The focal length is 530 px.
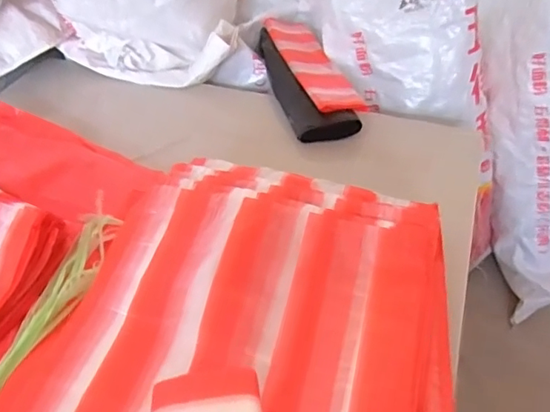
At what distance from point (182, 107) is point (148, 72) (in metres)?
0.083

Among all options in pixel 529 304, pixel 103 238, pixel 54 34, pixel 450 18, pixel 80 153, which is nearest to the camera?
pixel 103 238

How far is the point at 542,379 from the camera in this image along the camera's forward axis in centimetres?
96.3

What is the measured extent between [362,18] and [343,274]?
1.567 feet

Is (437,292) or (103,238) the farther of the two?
(103,238)

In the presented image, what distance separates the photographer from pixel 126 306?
0.496 meters

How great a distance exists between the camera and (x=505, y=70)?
2.862 ft

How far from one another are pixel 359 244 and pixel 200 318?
173 mm

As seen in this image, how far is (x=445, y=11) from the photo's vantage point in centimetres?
78.4

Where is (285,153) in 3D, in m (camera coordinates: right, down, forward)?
(0.017, -0.081, 0.816)

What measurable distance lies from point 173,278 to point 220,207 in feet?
0.283

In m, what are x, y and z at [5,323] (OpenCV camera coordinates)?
(-0.263, 0.115, 0.515)

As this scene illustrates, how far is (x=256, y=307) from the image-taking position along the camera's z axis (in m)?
0.479

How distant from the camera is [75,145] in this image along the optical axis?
72.4 centimetres

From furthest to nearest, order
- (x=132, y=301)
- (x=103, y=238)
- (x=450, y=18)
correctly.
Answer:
(x=450, y=18)
(x=103, y=238)
(x=132, y=301)

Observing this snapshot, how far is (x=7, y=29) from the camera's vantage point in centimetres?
81.8

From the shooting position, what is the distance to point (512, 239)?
1006 millimetres

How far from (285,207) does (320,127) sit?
0.836 feet

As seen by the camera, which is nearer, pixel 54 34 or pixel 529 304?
pixel 54 34

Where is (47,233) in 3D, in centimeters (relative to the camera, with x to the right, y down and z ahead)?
(-23.5, 2.8, 54.4)

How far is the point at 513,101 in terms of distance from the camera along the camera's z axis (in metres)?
0.884

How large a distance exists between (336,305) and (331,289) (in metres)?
0.019

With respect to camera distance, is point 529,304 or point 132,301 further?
point 529,304
